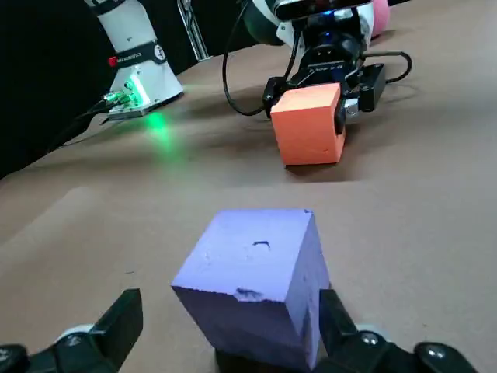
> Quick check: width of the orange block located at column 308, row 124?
About 6.9 cm across.
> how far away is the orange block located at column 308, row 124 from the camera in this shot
It's 29.3 cm away.
